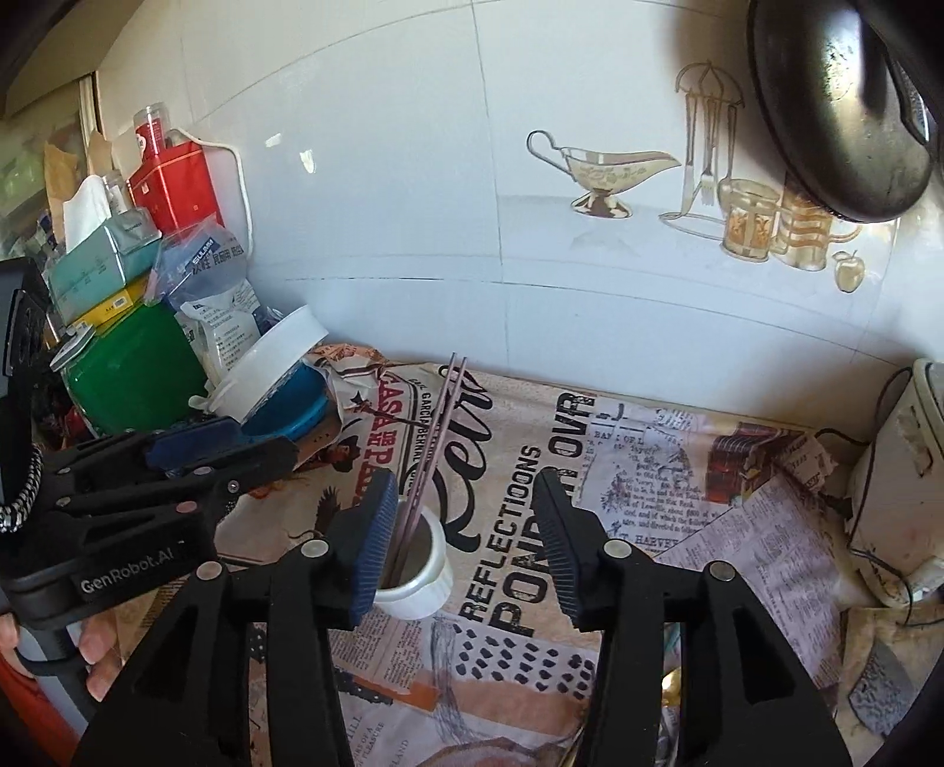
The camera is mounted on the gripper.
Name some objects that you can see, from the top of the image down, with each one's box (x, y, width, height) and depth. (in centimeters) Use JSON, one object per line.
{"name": "clear plastic bag", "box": [145, 217, 136, 169], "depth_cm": 33.2}
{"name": "white plastic lid", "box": [205, 304, 122, 119], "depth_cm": 35.2}
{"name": "brown chopstick", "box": [389, 358, 78, 226], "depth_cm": 27.0}
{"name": "blue bowl", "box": [242, 363, 88, 78], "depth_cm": 43.5}
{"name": "white cup", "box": [374, 506, 79, 114], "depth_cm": 23.1}

